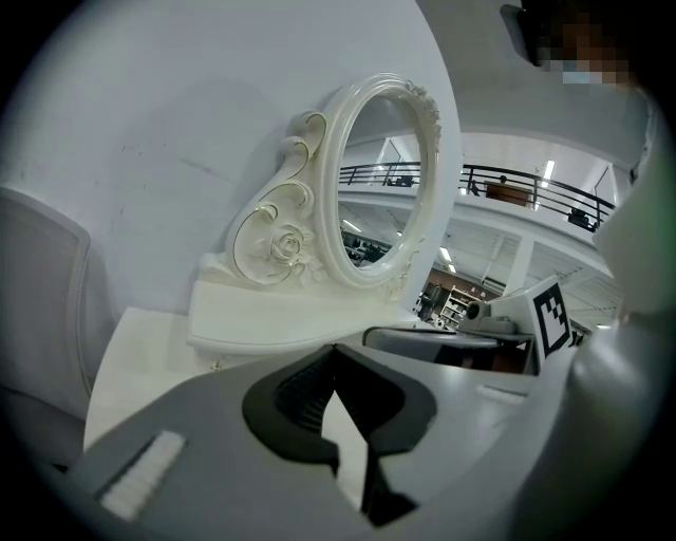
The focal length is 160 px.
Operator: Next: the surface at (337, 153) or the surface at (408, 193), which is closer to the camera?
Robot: the surface at (337, 153)
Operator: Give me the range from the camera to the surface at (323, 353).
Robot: about 9.3 cm
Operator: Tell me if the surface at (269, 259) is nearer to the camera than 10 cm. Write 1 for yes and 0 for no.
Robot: 0
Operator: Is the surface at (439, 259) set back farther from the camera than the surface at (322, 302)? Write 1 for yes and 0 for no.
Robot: 1
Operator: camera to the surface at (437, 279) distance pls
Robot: about 507.0 cm
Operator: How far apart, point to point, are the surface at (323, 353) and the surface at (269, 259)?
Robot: about 21.0 cm
